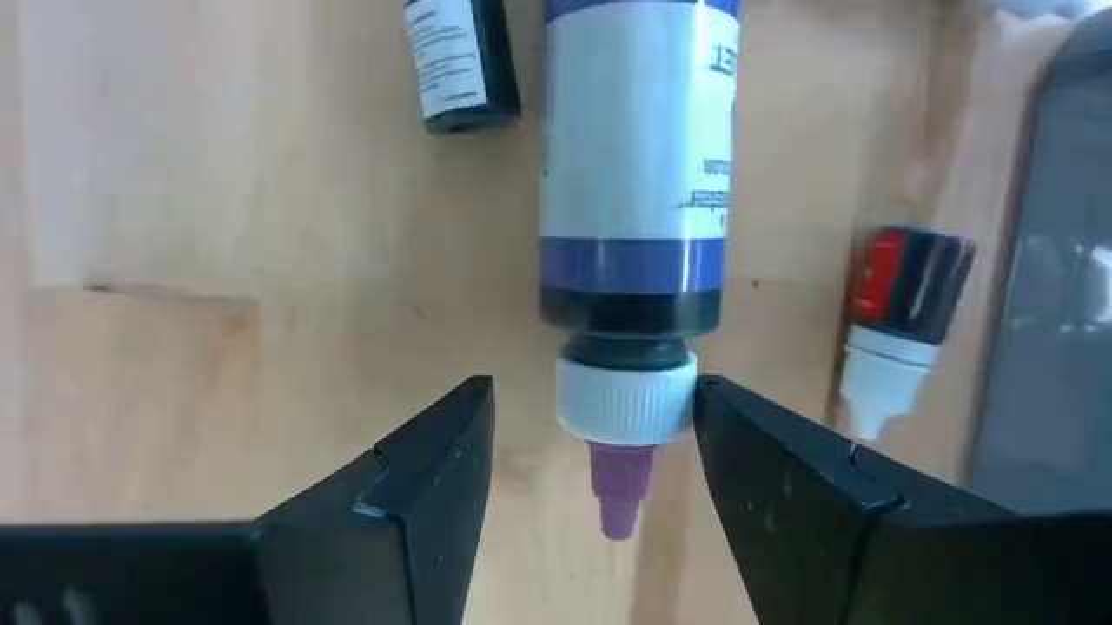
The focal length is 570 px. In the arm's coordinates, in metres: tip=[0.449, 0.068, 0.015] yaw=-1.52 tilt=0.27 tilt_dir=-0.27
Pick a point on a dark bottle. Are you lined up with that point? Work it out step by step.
Dark bottle: pixel (456, 59)
Spot straight below the gripper: (609, 407)
Gap right in the image: about -0.029 m
Gap up in the image: about 0.067 m
Image right, in the arm's axes = (cos(yaw), sin(yaw)) = (cos(-1.52), sin(-1.52)) = (0.051, -0.999)
Image up, in the arm's axes = (-sin(yaw), cos(yaw)) = (0.999, 0.051)
Move = gap right * image right + gap up * image up = -0.029 * (0.051, -0.999) + 0.067 * (0.999, 0.051) = (0.065, 0.032) m
Goal = tip + move = (0.449, 0.068) + (0.065, 0.032) = (0.514, 0.100) m
Distance to move = sqrt(0.065^2 + 0.032^2) = 0.072 m
Lined up (within 0.02 m)? 0.072 >= 0.02, so no
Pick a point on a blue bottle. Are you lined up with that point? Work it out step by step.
Blue bottle: pixel (633, 155)
Spot straight below the gripper: (609, 407)
Gap right in the image: about 0.001 m
Gap up in the image: about 0.045 m
Image right, in the arm's axes = (cos(yaw), sin(yaw)) = (cos(-1.52), sin(-1.52)) = (0.051, -0.999)
Image up, in the arm's axes = (-sin(yaw), cos(yaw)) = (0.999, 0.051)
Move = gap right * image right + gap up * image up = 0.001 * (0.051, -0.999) + 0.045 * (0.999, 0.051) = (0.045, 0.001) m
Goal = tip + move = (0.449, 0.068) + (0.045, 0.001) = (0.494, 0.069) m
Distance to move = sqrt(0.045^2 + 0.001^2) = 0.045 m
Lined up (within 0.02 m)? 0.045 >= 0.02, so no
